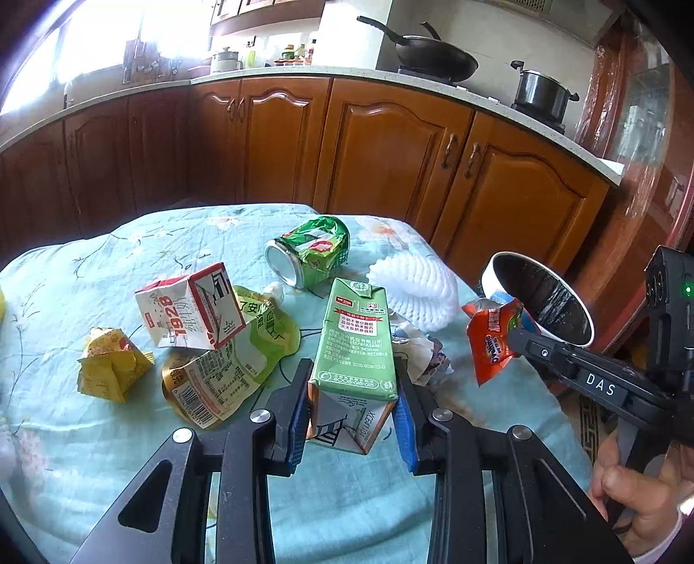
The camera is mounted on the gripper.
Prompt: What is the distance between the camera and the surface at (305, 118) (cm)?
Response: 77.0 cm.

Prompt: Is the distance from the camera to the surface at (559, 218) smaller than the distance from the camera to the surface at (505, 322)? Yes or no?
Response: No.

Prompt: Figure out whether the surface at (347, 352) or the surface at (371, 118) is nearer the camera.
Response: The surface at (347, 352).

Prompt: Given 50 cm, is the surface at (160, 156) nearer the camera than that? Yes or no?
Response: No.

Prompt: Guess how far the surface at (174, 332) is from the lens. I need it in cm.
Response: 16.4 cm.

